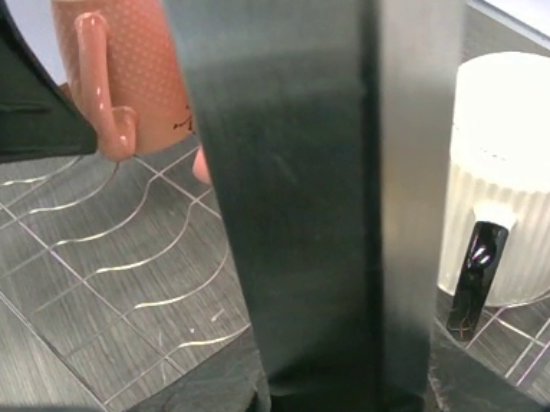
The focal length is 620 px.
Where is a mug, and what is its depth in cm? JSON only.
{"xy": [537, 122], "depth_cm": 26.6}
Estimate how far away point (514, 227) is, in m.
0.27
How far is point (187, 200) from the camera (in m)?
0.45
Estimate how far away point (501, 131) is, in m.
0.26
